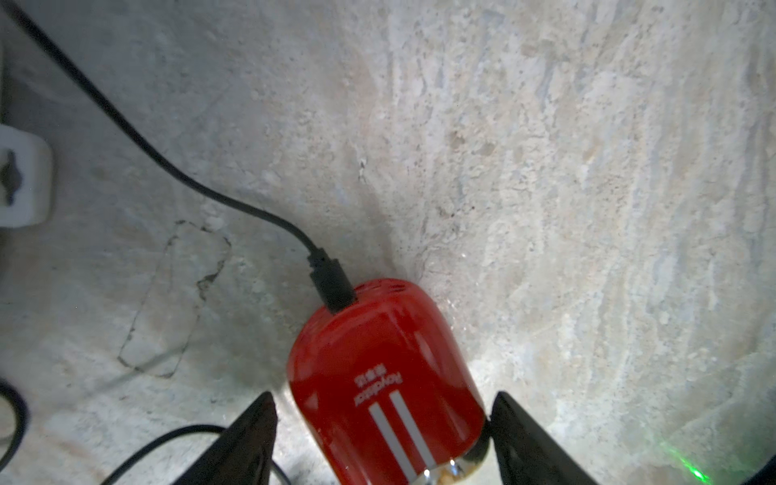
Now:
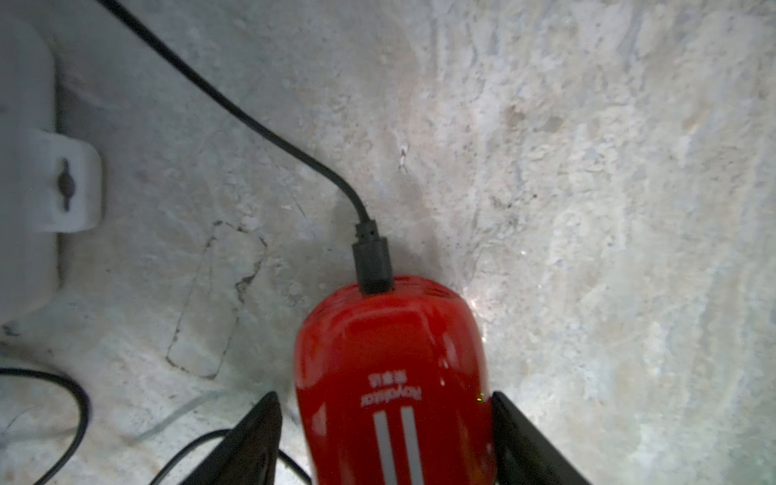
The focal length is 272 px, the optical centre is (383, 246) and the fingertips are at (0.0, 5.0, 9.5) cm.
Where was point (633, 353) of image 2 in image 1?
[550, 340]
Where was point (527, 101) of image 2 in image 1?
[466, 128]
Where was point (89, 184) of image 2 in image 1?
[37, 178]
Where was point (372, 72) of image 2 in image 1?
[335, 92]
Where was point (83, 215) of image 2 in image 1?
[30, 210]
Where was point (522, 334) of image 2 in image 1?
[463, 325]
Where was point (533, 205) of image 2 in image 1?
[472, 215]
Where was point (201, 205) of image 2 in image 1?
[163, 204]
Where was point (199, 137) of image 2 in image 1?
[164, 138]
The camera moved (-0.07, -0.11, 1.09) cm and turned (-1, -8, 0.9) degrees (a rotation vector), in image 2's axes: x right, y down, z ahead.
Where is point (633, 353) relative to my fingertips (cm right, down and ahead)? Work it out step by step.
Match in image 1: (550, 340)
Lens distortion: small
With the camera's turn undone = (550, 340) rotated by (1, 8, -0.9) degrees = (608, 341)
Shift in x = 608 - 633 = -25 px
Pixels from centre = 608 - 383 = 225 px
Depth = (focal length × move right - pixels from centre × move ahead) / shift = (272 × (-0.07) - 225 × 1.09) / (-25) = (-19.04 - 245.25) / (-25) = -264.29 / (-25) = 10.6 cm
Right of the camera ≈ 9.8 cm
Down from the camera ≈ 3.9 cm
Offset = (right, down, depth) - fingertips = (9.8, 3.9, 10.6) - (0.0, 5.0, 9.5) = (9.8, -1.1, 1.1) cm
Is that point where the fingertips would close? no
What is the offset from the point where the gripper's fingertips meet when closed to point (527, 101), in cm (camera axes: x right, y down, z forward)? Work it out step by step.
Match in image 1: (466, 128)
Lens distortion: small
With the camera's turn undone = (466, 128) rotated by (1, 8, -0.9) degrees = (508, 114)
Shift in x = 508 - 527 = -19 px
Pixels from centre = 508 - 383 = 125 px
Depth = (focal length × move right - pixels from centre × move ahead) / shift = (272 × (-0.07) - 125 × 1.09) / (-19) = (-19.04 - 136.25) / (-19) = -155.29 / (-19) = 8.2 cm
Right of the camera ≈ 4.3 cm
Down from the camera ≈ -4.1 cm
Offset = (right, down, depth) - fingertips = (4.3, -4.1, 8.2) - (0.0, 5.0, 9.5) = (4.3, -9.1, -1.3) cm
Is that point where the fingertips would close? no
